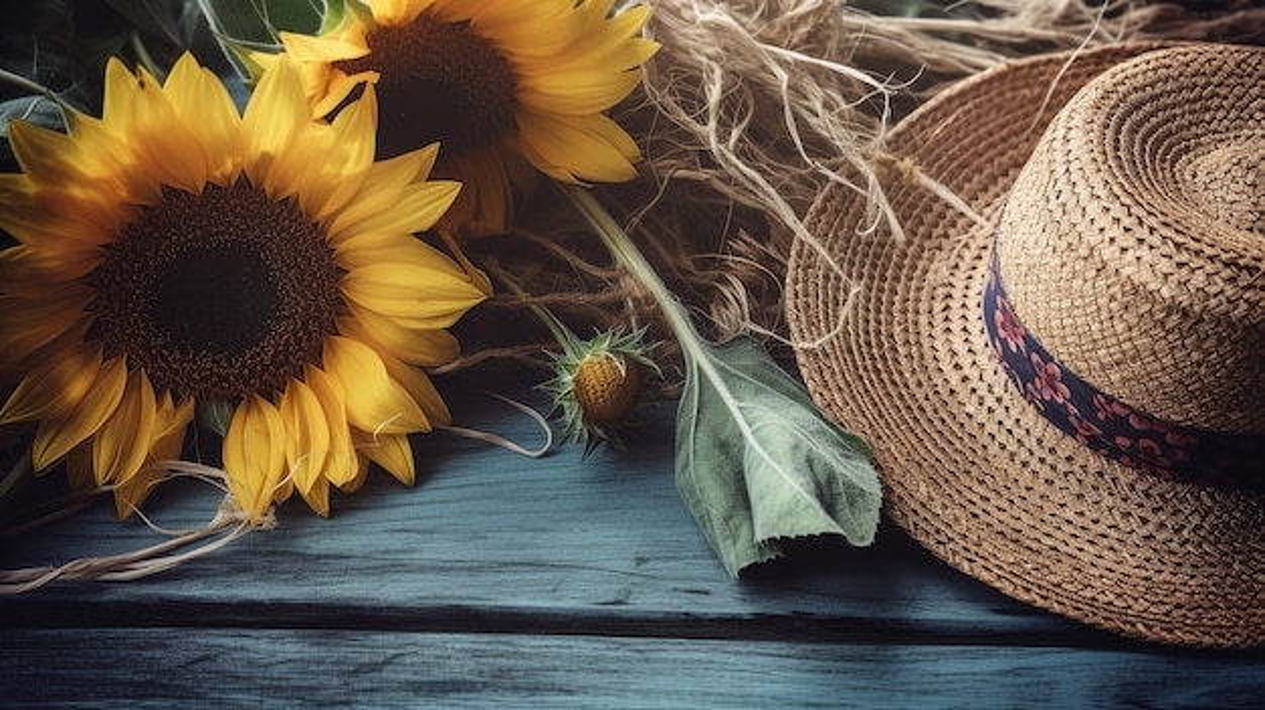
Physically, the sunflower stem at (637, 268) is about 110 millimeters in length.
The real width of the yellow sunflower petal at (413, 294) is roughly 28 millimeters.
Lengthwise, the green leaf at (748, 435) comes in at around 210 millimeters.
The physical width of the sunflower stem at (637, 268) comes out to 10 millimeters.
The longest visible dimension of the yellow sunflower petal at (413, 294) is 65 millimeters.
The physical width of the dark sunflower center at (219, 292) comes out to 112 millimeters.
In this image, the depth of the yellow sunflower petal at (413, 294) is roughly 834 millimeters.
